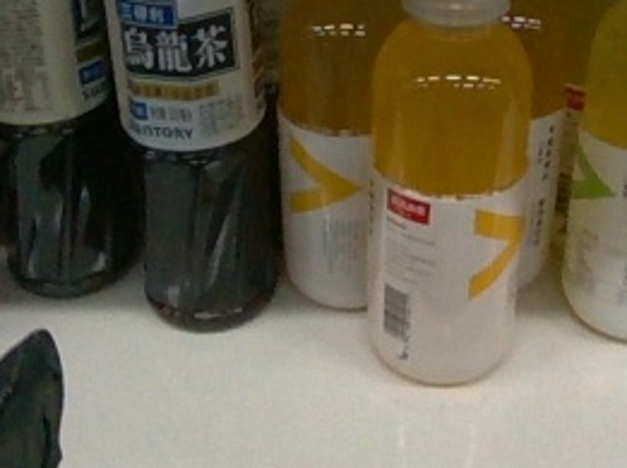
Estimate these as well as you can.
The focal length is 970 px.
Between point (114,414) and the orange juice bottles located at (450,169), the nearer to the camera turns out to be the orange juice bottles located at (450,169).
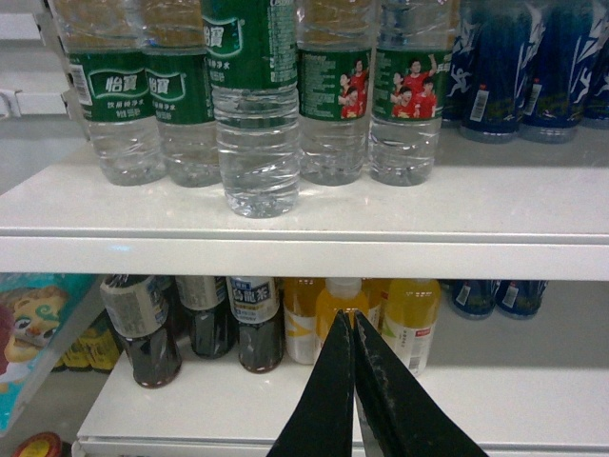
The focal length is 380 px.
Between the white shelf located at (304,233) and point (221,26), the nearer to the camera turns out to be point (221,26).
